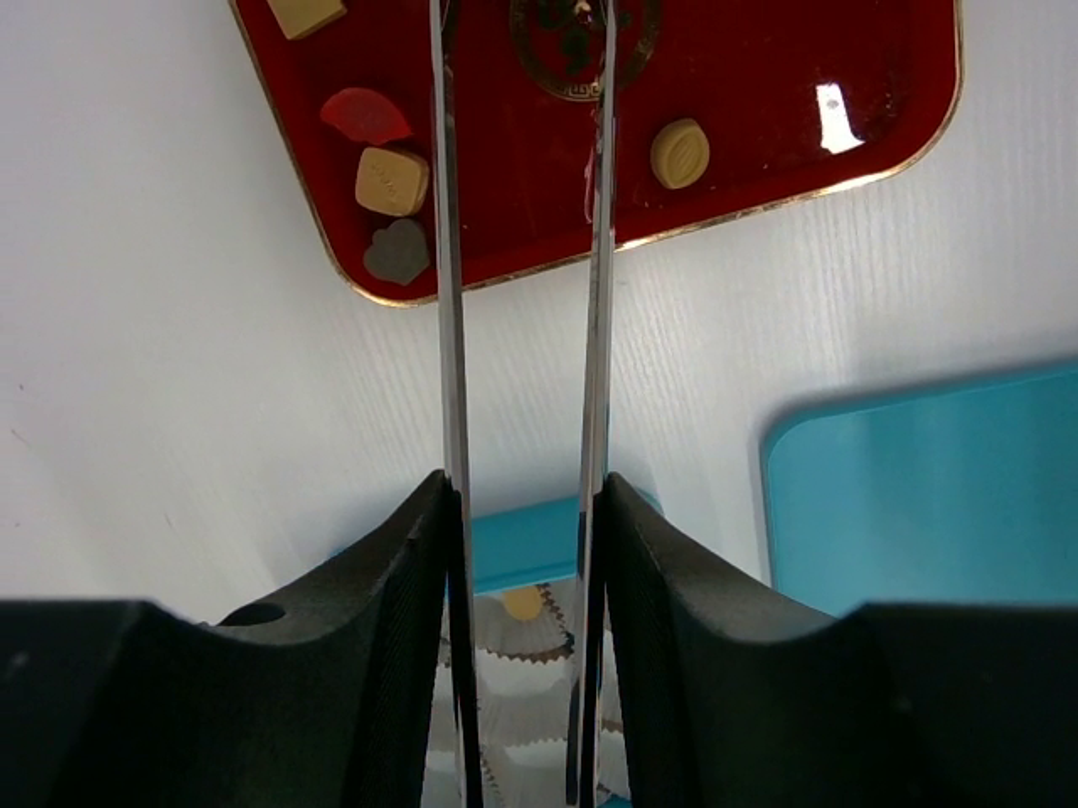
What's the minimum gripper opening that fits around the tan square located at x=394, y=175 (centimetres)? 2.8 centimetres
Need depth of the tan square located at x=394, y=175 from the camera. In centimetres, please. Around 25.8 centimetres.
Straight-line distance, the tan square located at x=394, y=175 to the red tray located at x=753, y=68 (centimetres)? About 14.2 centimetres.
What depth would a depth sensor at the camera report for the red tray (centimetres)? About 24.4 centimetres from the camera.
